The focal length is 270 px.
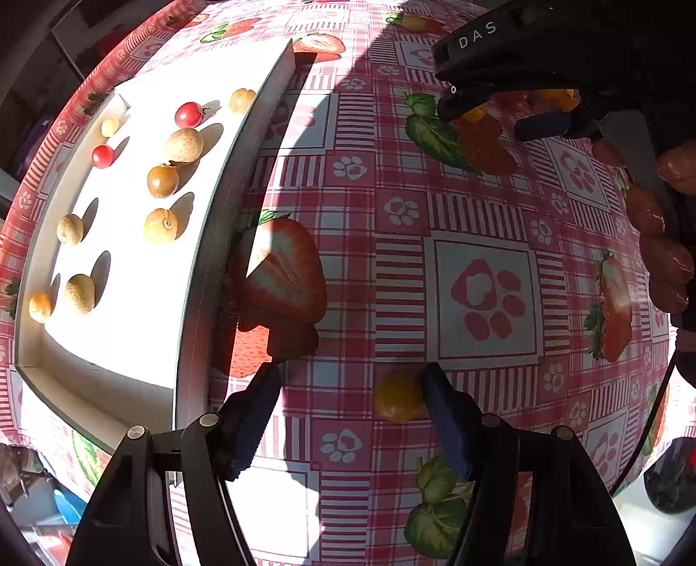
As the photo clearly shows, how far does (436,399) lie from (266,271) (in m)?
0.099

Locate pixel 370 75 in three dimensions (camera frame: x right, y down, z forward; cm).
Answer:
(1.7, -18.2, 16.6)

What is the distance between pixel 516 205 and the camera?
0.473 feet

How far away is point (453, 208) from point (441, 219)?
0.012 m

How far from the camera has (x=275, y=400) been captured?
0.106 m

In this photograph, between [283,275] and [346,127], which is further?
[346,127]

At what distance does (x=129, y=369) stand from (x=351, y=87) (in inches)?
9.73

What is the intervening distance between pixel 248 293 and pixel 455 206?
124 millimetres

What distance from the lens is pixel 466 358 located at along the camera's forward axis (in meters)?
0.125

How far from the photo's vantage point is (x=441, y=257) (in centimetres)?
13.5

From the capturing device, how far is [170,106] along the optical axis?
0.506 feet

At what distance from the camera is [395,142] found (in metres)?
0.150

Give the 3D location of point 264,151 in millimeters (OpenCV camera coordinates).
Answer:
(-54, -92, 146)

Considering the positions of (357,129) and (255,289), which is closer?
(255,289)

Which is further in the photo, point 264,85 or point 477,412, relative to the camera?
point 264,85

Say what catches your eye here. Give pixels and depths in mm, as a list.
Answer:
- counter (479,183): 146 mm
- small yellow tomato (398,399): 106 mm
- white tray (192,348): 98 mm

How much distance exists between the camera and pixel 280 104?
155mm

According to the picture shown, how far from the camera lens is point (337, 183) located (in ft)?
0.466
